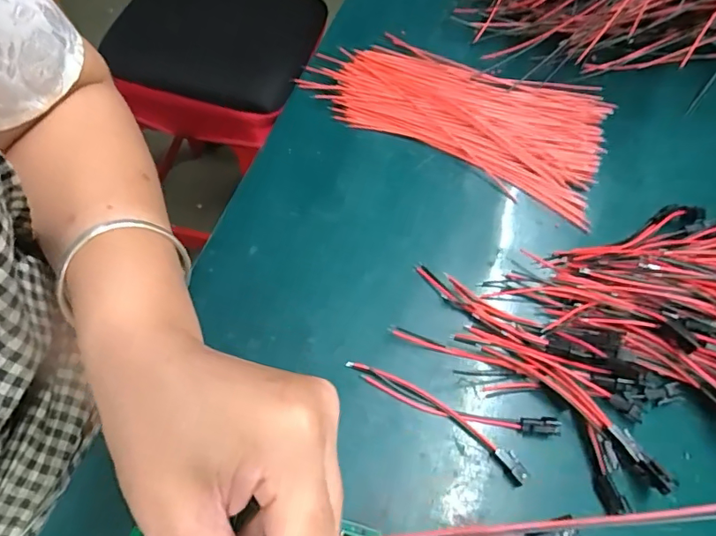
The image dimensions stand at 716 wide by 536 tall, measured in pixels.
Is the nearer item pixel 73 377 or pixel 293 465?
pixel 293 465

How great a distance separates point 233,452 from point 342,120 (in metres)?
0.258

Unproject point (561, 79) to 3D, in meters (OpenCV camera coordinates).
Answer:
(0.153, -0.142, 0.390)

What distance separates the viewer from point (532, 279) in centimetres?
30.3

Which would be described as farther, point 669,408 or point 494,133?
point 494,133

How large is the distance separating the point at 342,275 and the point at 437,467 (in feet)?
0.382

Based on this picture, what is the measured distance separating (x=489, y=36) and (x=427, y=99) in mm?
96

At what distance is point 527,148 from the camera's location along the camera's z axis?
0.352m

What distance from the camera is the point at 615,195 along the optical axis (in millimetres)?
342

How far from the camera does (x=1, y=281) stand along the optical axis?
200 millimetres

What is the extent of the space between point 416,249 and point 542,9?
8.98 inches

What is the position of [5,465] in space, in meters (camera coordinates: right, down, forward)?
(-0.194, 0.109, 0.258)

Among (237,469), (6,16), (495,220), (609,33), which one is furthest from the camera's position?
(609,33)

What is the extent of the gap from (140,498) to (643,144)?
377 millimetres

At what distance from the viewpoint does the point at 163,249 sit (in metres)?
0.237

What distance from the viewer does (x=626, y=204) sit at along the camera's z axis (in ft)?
1.114

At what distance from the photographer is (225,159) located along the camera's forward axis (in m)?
1.162

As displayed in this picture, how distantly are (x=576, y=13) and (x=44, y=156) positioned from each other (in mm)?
374

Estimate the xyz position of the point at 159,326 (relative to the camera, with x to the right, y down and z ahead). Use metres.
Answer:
(-0.082, 0.024, 0.198)

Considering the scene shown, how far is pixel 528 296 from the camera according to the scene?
300mm

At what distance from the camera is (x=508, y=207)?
329 millimetres

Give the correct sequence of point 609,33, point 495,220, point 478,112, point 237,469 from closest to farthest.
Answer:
point 237,469 → point 495,220 → point 478,112 → point 609,33

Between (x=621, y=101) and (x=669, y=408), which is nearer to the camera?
(x=669, y=408)
